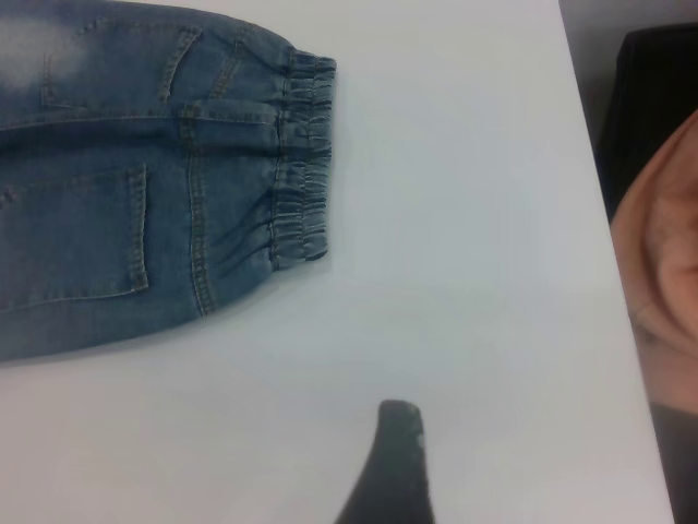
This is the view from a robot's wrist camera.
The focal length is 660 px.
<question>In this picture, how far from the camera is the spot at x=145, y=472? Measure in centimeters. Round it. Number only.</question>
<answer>42</answer>
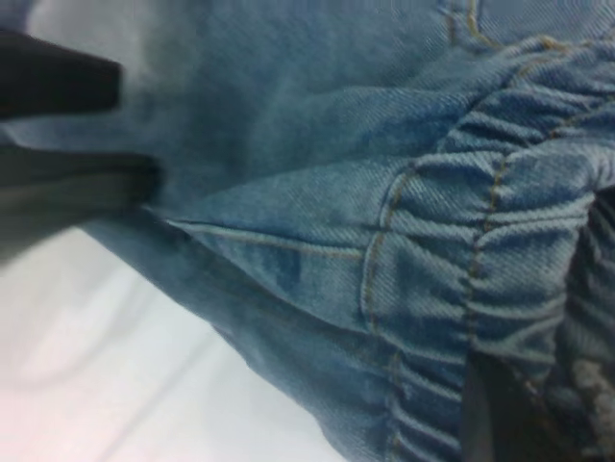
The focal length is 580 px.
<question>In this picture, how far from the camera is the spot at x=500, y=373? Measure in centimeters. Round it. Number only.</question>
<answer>11</answer>
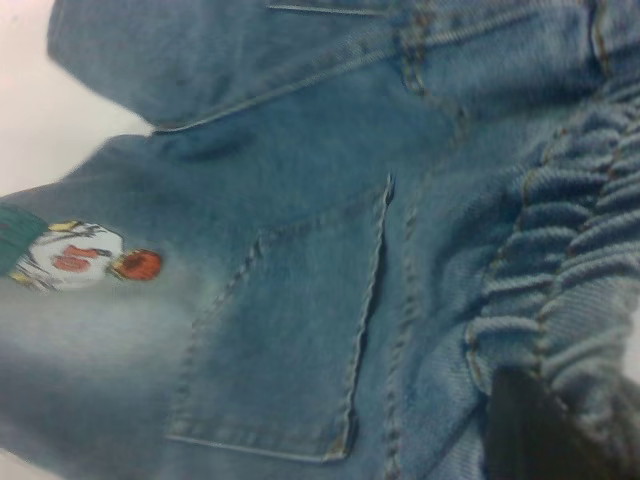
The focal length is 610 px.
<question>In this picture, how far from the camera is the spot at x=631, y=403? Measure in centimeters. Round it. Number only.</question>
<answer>11</answer>
